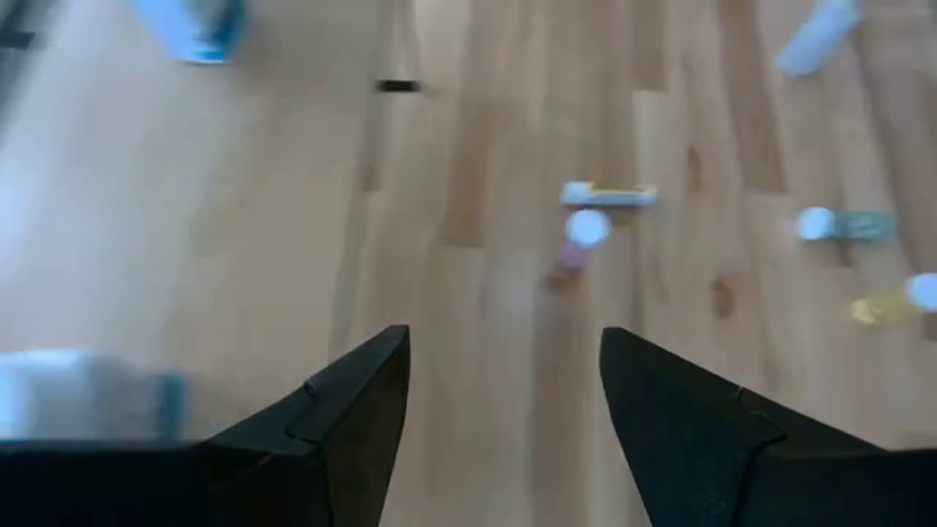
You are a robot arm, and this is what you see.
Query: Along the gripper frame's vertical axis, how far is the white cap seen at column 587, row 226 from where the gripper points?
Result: 3.1 centimeters down
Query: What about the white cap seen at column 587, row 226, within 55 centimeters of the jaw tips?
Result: Yes
